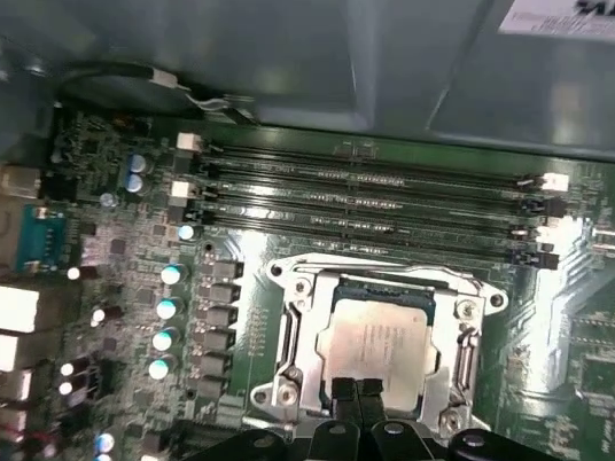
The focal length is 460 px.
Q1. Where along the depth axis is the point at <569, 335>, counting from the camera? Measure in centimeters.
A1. I'd say 18.4 cm.

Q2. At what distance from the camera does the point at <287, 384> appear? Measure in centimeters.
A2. Close to 19.4 cm.

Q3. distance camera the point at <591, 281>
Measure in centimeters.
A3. I'd say 18.3 cm.

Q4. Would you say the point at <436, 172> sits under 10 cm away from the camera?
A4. nope

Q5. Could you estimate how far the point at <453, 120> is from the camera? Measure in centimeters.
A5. The camera is 16.4 cm from the point at <453, 120>.

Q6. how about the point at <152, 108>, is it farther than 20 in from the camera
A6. nope

